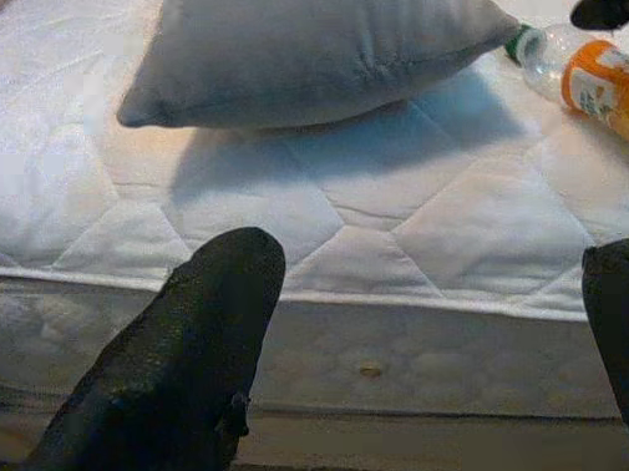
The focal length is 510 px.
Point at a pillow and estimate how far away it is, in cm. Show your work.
Position in the image: (303, 20)
Edges: (158, 21), (515, 21)
Size in pixels = 515 - 158 = 357 px
True size: about 23.0 cm
Depth = focal length * true size / size in pixels = 510 * 23.0 / 357 = 32.9 cm
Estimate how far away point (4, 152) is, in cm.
43.3
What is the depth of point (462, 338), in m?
0.417
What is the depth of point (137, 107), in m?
0.325
